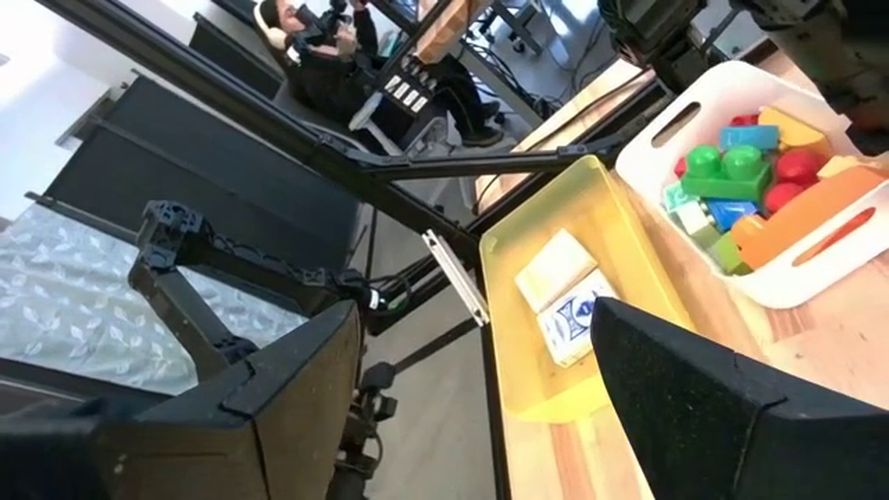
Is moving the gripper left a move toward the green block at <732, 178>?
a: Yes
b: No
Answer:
b: No
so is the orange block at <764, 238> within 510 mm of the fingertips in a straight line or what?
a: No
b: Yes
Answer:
b: Yes
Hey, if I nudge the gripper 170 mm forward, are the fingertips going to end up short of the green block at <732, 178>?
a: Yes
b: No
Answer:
a: Yes
